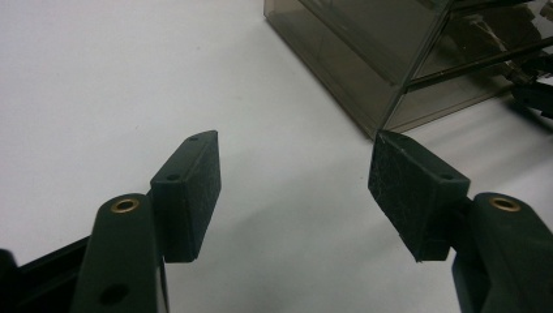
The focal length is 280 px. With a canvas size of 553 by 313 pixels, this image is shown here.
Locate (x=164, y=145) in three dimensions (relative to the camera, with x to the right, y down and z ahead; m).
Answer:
(-0.053, -0.005, 0.134)

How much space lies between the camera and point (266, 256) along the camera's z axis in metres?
0.109

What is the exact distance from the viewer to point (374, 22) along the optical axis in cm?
12.2

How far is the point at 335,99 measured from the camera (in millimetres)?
168

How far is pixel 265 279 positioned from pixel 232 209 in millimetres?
31

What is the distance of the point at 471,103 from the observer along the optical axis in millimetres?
177

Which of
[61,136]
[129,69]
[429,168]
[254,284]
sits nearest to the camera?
[429,168]

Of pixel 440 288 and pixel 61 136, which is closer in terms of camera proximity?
pixel 440 288

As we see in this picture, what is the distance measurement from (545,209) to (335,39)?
0.133 meters

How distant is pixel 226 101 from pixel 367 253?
104 mm

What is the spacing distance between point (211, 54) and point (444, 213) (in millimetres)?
162

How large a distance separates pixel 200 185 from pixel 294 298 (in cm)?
5.8

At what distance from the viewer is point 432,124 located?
16.5cm

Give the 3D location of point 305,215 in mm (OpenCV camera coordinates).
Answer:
(13, 26, 121)

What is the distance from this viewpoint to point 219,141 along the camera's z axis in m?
0.140

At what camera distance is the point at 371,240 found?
11.7 cm

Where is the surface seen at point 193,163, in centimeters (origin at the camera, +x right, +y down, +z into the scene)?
(-2.1, 0.2, 7.2)

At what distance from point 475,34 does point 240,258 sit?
13.3 cm

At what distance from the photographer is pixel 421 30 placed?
10.4 cm

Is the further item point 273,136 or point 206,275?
point 273,136

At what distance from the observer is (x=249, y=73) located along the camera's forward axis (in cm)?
17.4

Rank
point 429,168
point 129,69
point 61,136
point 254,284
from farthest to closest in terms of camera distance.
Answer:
point 129,69 > point 61,136 > point 254,284 > point 429,168

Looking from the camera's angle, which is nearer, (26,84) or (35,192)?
(35,192)
